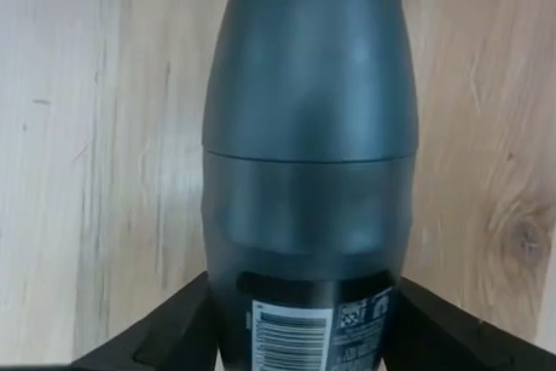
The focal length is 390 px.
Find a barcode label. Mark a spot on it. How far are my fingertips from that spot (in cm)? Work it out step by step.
Where the fingertips would meet: pixel (303, 289), depth ≈ 11.0 cm
Barcode label: pixel (290, 330), depth ≈ 7.7 cm
Forward = object depth − fingertip depth = 7.7 − 11.0 = -3.3 cm
Right of the fingertips ≈ -0.6 cm
Down from the fingertips ≈ 0.2 cm
Straight-line distance = √(forward² + right² + down²) = √((-3.3)² + (-0.6)² + 0.2²) = 3.4 cm
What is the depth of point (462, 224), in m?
0.10
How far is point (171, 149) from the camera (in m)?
0.11
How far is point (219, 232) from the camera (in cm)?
7.8
